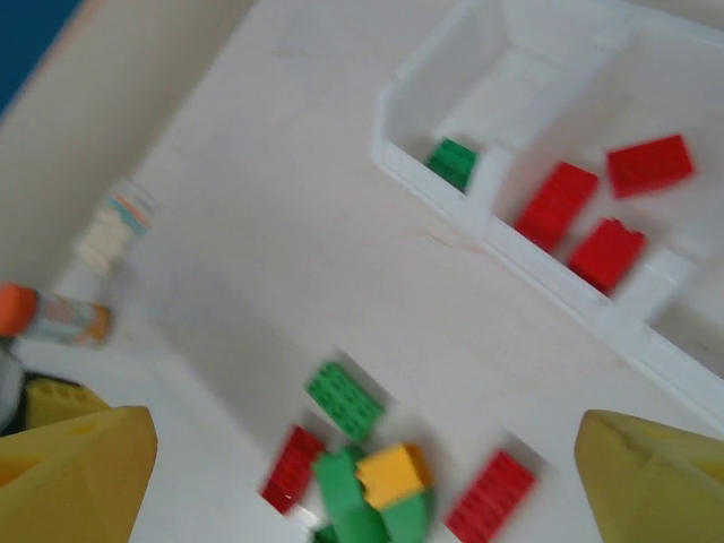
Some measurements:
In this image, the depth of the containers seen at [390, 153] is roughly 38.3cm.
The actual distance between the containers seen at [390, 153] and the surface at [318, 474] is close to 26.6cm.
The distance between the lens and the surface at [29, 275] is 63.2cm.
Between the surface at [258, 382] and the surface at [29, 275], the distance is 44.7cm.
As for the surface at [100, 118] and the surface at [258, 382], the farther away is the surface at [100, 118].
Between the surface at [85, 39] and the surface at [656, 220], the one lying at greater depth is the surface at [85, 39].
